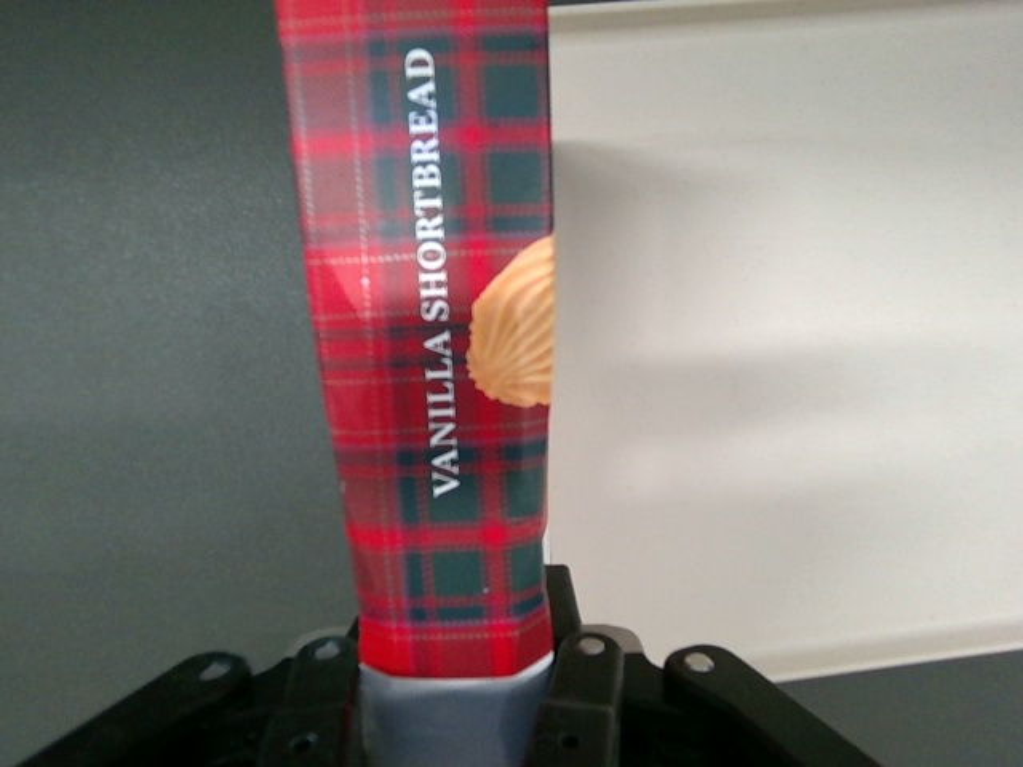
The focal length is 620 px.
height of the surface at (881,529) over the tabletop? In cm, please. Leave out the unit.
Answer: 0
